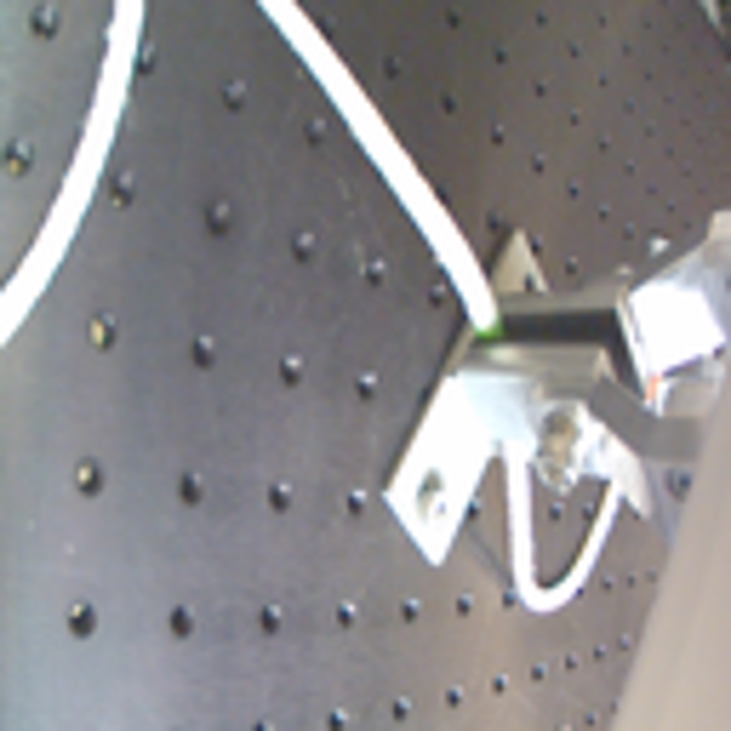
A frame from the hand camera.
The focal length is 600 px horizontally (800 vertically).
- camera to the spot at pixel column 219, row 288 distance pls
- 13.6 cm
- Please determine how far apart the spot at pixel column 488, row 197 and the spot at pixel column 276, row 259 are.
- 8.2 cm
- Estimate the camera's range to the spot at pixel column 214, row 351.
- 13.5 cm
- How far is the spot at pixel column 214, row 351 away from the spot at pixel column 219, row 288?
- 1.1 cm
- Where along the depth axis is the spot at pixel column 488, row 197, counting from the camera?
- 19.2 cm
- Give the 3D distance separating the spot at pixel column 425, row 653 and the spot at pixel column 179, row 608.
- 7.9 cm
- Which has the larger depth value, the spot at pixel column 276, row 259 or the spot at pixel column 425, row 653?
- the spot at pixel column 425, row 653
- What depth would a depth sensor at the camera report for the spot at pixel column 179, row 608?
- 13.2 cm
